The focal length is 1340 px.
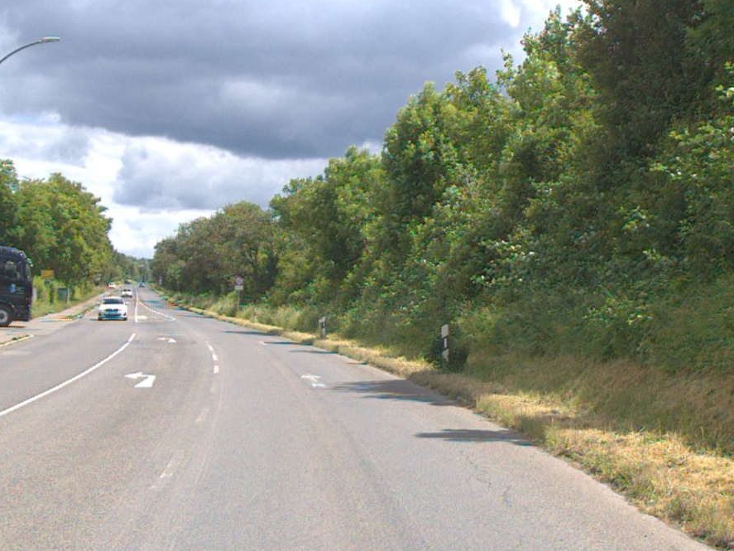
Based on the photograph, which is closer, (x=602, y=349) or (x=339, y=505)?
(x=339, y=505)

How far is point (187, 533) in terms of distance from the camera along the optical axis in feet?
28.5

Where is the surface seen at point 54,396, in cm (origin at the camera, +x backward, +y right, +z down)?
(-2128, -496, 183)

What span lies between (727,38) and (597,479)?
11140 millimetres

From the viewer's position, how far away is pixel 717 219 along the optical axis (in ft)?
59.1

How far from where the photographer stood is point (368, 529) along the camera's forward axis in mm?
8803

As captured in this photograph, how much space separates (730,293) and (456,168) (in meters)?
36.2

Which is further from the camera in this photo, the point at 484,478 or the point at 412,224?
the point at 412,224

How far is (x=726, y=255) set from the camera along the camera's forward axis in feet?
53.4

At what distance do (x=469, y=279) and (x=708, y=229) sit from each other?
48.8ft

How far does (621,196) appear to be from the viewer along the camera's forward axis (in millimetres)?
22801

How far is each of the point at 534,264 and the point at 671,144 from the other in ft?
21.5

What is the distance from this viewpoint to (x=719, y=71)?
20779mm

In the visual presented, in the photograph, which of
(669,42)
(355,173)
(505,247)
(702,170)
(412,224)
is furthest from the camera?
(355,173)

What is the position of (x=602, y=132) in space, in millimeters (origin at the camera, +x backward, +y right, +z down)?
(-29127, 5134, -2970)

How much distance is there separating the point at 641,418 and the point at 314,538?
23.0 ft

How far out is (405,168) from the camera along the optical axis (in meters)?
51.7

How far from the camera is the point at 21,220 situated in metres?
77.7

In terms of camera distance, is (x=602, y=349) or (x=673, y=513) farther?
(x=602, y=349)

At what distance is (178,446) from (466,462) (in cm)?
307

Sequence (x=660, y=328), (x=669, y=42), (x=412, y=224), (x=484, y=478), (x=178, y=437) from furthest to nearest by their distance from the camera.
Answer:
(x=412, y=224) → (x=669, y=42) → (x=660, y=328) → (x=178, y=437) → (x=484, y=478)

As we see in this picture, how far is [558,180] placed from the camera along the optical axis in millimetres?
33198

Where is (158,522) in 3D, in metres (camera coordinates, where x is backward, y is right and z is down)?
(-9.13, -1.42, 1.60)
